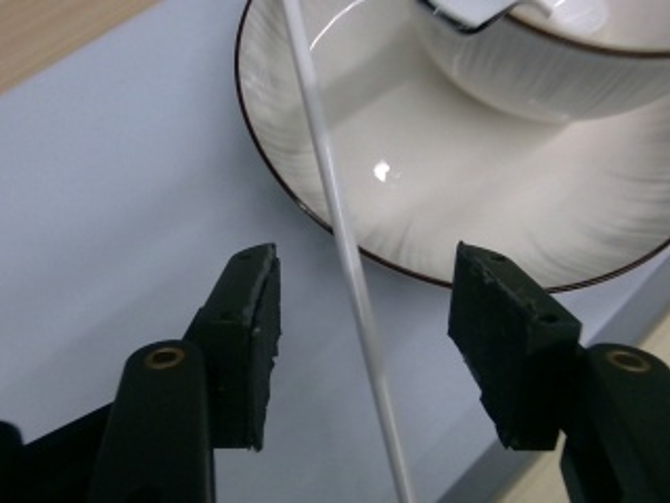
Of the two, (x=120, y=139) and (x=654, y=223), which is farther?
(x=120, y=139)

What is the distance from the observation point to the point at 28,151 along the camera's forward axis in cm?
18.5

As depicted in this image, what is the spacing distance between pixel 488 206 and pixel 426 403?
0.254 ft

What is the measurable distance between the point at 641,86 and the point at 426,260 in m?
0.08

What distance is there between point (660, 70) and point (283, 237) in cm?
12.8

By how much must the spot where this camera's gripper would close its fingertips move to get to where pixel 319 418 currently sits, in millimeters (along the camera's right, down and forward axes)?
(-13, 51, 45)

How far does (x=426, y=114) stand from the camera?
7.40 inches

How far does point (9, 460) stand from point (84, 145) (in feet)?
0.54

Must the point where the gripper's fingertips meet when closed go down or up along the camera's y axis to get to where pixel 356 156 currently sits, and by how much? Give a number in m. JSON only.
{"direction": "up", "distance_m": 0.045}

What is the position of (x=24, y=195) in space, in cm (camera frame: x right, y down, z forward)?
(-12.5, -2.2, 17.9)

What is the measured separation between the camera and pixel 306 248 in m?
0.18

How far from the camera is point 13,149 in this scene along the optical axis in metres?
0.18

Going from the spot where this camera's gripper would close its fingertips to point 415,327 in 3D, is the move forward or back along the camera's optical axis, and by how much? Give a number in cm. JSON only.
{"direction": "forward", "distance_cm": 5.6}

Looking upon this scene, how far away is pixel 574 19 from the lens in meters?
0.18

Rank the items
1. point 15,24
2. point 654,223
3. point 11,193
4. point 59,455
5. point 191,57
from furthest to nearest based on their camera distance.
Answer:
point 15,24 → point 191,57 → point 11,193 → point 654,223 → point 59,455

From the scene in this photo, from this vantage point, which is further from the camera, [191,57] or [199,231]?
[191,57]

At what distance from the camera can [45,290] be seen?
0.17 metres

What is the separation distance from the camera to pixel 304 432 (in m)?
0.16

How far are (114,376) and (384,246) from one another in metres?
0.11

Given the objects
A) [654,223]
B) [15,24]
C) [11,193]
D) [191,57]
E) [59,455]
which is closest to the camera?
[59,455]

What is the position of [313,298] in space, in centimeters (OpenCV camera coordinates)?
(-0.8, 1.8, 17.1)

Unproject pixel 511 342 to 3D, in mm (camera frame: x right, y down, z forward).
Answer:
(30, 16, 78)

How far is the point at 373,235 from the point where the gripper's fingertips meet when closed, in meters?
0.05

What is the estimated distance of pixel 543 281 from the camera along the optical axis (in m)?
0.15

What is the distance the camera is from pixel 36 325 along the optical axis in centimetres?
16.4

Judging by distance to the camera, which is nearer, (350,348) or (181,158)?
(350,348)
